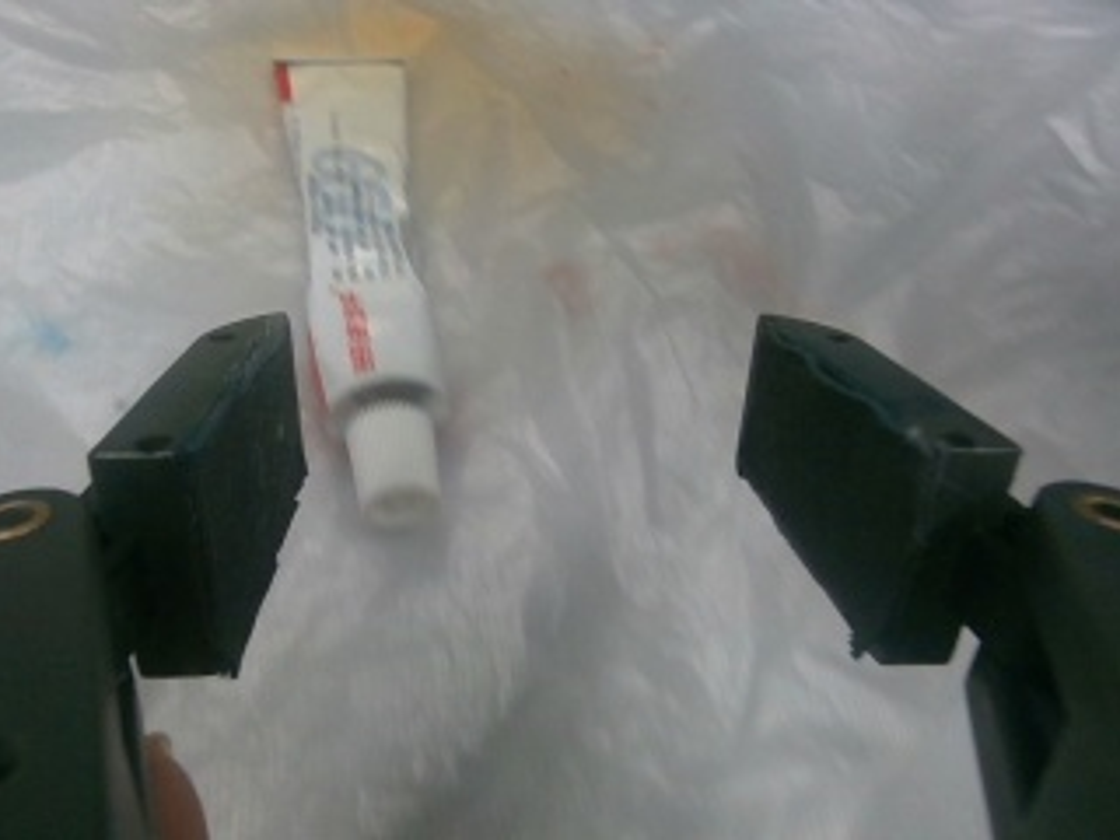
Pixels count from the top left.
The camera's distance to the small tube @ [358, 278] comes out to 14.6 cm.
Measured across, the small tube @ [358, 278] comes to 2.2 cm.
